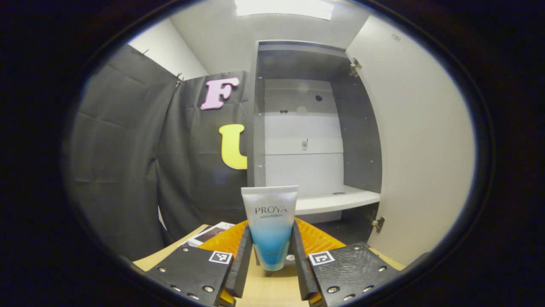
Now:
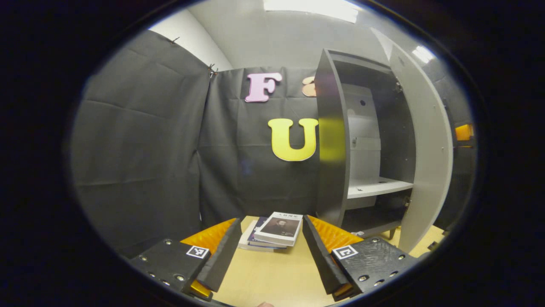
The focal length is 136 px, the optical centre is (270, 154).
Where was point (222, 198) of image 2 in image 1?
[179, 207]
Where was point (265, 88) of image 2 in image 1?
[220, 95]
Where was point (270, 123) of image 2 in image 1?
[221, 129]
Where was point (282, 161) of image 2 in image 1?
[231, 169]
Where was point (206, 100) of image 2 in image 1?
[168, 109]
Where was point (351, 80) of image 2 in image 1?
[301, 73]
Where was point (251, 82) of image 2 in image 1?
[209, 89]
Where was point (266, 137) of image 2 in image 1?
[216, 145]
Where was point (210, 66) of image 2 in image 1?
[177, 75]
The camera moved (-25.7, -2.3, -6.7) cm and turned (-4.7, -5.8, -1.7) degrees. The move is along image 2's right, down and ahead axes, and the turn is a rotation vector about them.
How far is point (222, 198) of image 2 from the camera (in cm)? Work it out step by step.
Match in image 1: (179, 207)
Lens distortion: too large to triangulate
Estimated depth ~ 99.1 cm
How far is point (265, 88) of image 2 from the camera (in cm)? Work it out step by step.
Match in image 1: (220, 95)
Lens distortion: too large to triangulate
Estimated depth ~ 108.8 cm
